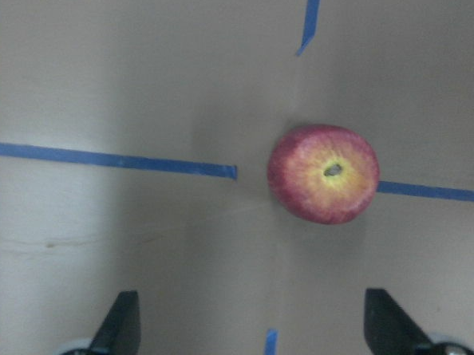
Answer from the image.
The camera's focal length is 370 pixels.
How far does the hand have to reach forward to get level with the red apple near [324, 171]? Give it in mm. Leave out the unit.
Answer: 90
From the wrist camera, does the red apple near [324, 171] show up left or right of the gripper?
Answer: right
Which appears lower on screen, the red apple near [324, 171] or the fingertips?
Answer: the fingertips
